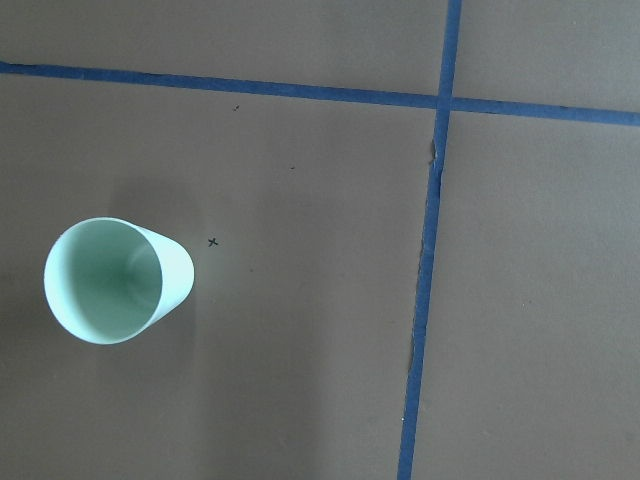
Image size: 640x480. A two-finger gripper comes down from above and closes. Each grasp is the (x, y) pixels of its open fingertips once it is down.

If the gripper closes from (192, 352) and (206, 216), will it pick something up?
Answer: No

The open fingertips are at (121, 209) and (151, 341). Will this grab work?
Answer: Yes

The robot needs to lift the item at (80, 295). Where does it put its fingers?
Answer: [[116, 210], [133, 346]]

